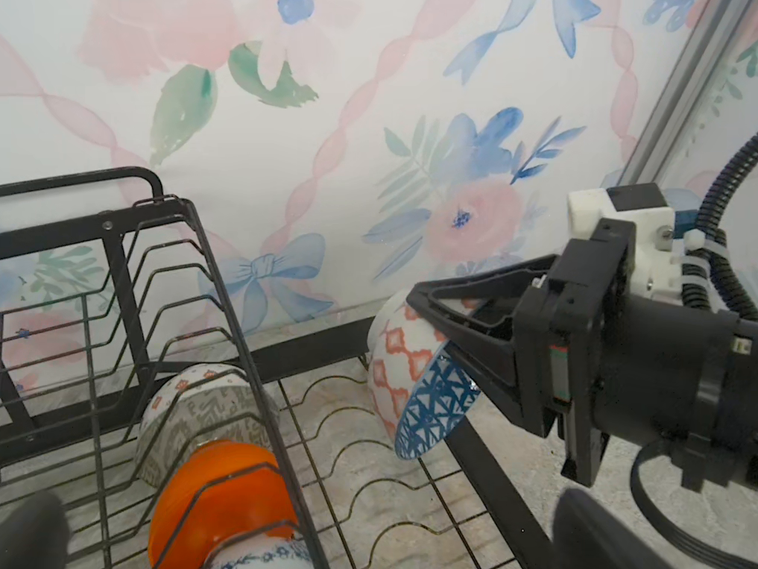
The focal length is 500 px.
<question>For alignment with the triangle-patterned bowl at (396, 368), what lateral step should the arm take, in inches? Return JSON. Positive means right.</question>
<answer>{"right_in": 2}</answer>
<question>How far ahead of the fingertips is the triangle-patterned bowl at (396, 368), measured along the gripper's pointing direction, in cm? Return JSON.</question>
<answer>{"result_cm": 15}</answer>
